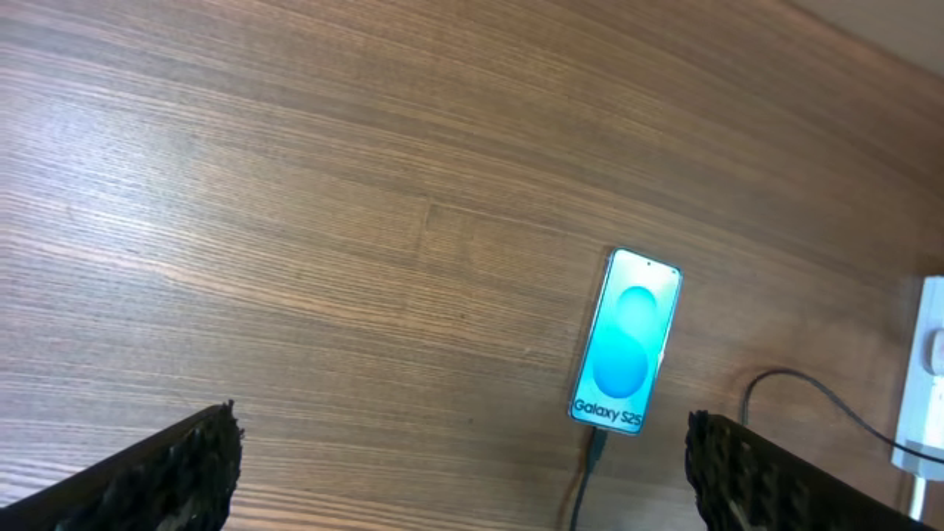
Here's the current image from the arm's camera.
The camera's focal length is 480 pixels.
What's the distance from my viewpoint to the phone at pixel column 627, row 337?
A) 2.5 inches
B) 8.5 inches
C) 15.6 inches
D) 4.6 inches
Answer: C
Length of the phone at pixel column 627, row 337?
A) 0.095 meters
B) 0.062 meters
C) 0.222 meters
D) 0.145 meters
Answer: D
